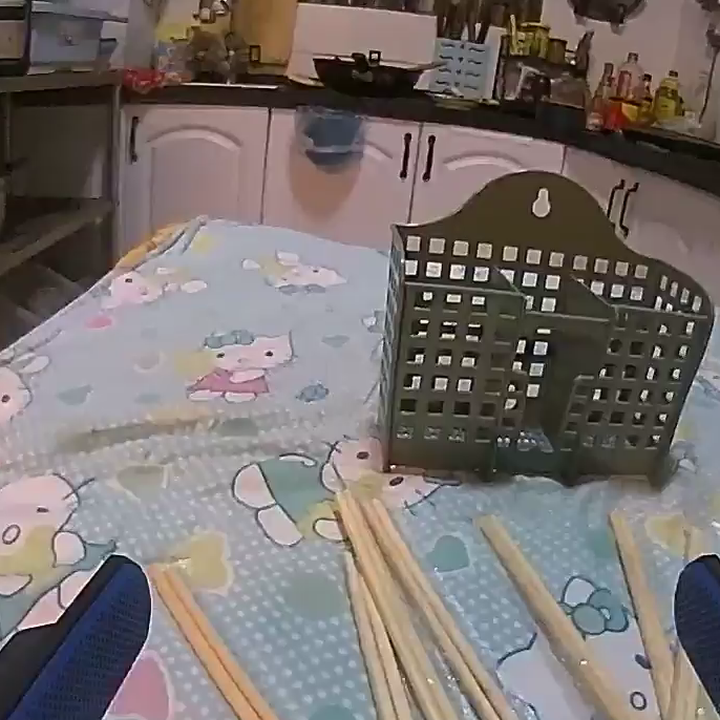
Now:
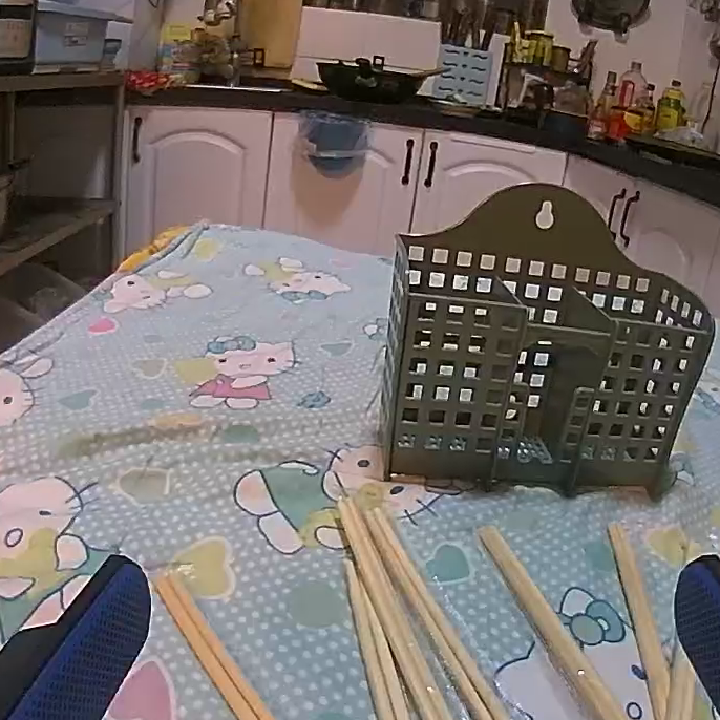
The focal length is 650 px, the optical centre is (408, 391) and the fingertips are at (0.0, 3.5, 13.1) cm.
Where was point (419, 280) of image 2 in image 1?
[415, 270]
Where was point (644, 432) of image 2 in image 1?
[645, 420]
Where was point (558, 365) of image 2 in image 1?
[558, 354]
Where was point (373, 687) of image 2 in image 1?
[372, 680]
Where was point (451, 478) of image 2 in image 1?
[451, 468]
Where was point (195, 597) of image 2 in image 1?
[193, 591]
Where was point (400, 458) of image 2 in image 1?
[399, 449]
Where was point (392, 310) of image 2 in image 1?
[389, 301]
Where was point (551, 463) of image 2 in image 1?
[551, 452]
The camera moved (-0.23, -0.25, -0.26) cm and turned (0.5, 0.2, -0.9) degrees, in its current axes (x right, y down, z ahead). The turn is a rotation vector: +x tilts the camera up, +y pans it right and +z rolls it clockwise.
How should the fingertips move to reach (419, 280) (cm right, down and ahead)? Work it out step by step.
Same point in image 1: (415, 270)
Lens distortion: small
Without the rotation = (415, 270) rotated by (-0.5, -0.2, 0.9) degrees = (415, 276)
Disparity in x = 415 - 419 = -4 px, too small to triangulate
Depth ≈ 38.0 cm
Right of the camera = (x - centre x) · depth / focal length = (419 - 408) · 38.0 / 650 = 0.6 cm
Down from the camera = (y - centre y) · depth / focal length = (280 - 391) · 38.0 / 650 = -6.5 cm
Offset = (right, down, depth) - fingertips = (0.6, -6.5, 38.0) - (0.0, 3.5, 13.1) = (0.6, -10.0, 24.9) cm
Is that point where the fingertips would close? no
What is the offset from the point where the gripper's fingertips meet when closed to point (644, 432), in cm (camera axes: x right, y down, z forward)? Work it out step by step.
Same point in image 1: (645, 420)
Lens distortion: small
Without the rotation = (645, 420) rotated by (-0.5, -0.2, 0.9) degrees = (642, 429)
Disparity in y = 429 - 432 = -3 px, too small to triangulate
Depth ≈ 36.1 cm
Right of the camera ≈ 13.8 cm
Down from the camera ≈ 2.4 cm
Offset = (right, down, depth) - fingertips = (13.8, 2.4, 36.1) - (0.0, 3.5, 13.1) = (13.8, -1.1, 23.0) cm
Is that point where the fingertips would close? no
